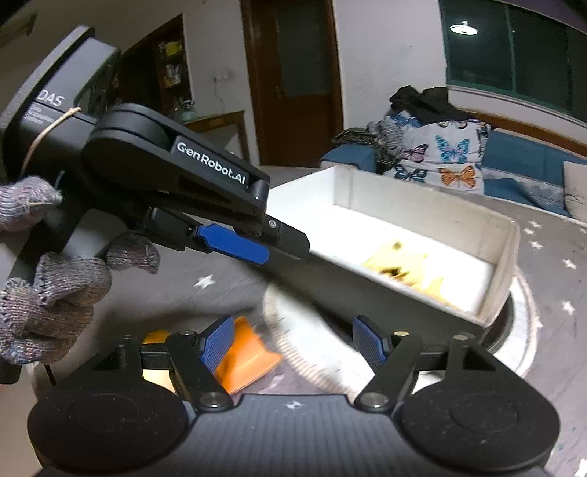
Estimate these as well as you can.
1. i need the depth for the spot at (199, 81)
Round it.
2.31 m
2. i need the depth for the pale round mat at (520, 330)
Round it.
0.19 m
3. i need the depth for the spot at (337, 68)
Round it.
1.68 m
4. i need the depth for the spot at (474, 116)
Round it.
1.55 m
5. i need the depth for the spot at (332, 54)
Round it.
1.63 m
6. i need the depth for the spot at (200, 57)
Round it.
2.14 m
